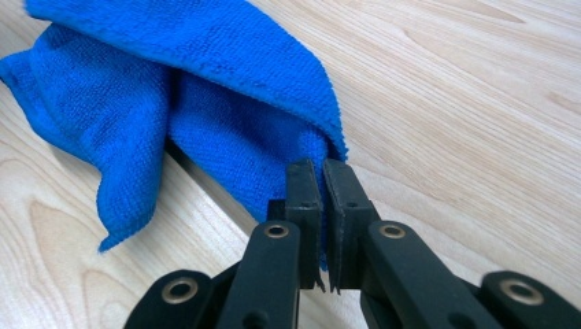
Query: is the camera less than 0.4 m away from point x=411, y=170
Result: Yes
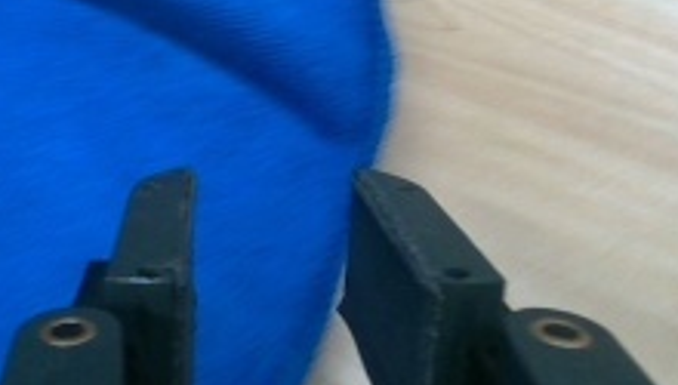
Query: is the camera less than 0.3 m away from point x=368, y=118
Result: Yes
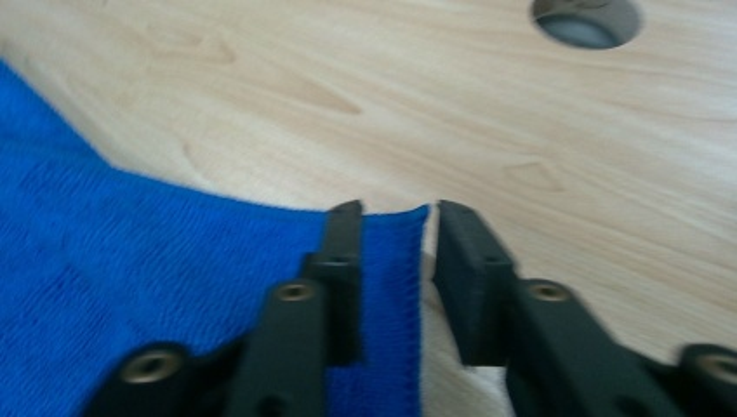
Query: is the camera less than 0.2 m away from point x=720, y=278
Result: Yes
